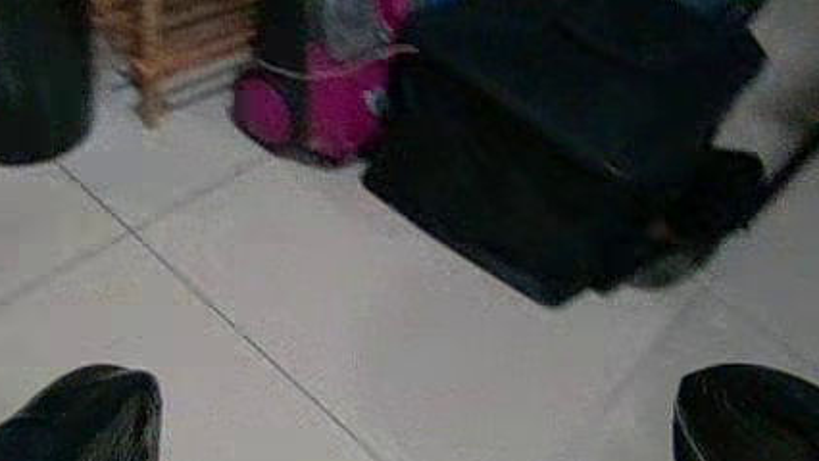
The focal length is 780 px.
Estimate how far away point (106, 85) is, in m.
1.064
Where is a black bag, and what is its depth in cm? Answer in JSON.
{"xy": [564, 95], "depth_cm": 90.3}
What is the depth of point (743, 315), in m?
1.065
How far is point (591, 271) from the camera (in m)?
0.967
